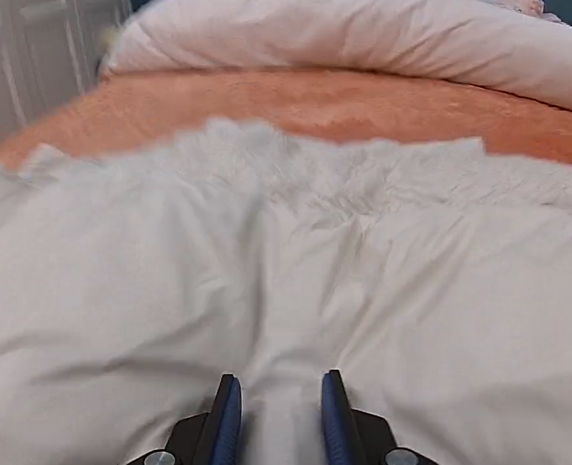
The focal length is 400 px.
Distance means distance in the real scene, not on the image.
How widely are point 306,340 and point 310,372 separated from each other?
0.013 metres

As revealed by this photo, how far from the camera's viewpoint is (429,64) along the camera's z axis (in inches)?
26.63

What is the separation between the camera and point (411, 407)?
0.104 metres

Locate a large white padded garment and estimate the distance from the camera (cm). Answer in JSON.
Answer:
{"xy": [412, 301], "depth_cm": 14.1}

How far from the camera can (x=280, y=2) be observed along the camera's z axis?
0.732m

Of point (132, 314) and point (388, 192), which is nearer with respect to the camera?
point (132, 314)

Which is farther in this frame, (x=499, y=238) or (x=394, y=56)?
(x=394, y=56)

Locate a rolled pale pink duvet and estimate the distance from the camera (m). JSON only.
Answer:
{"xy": [412, 32], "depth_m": 0.662}

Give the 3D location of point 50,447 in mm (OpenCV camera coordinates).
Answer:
(-69, 60, 90)

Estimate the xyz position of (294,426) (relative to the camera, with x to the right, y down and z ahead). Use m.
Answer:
(0.003, 0.056, 0.107)

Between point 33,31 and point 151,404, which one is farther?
point 33,31

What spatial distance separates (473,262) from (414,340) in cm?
4.7

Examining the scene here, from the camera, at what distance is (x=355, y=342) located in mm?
131

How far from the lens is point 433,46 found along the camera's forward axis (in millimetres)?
657

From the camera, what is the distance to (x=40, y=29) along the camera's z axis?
122.4 cm

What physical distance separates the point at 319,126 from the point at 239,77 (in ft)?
1.191

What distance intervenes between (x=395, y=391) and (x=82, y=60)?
1.884m

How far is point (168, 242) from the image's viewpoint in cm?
16.7

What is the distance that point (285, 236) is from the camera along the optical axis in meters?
0.173

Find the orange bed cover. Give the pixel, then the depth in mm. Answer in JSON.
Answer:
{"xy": [477, 117], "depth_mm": 500}
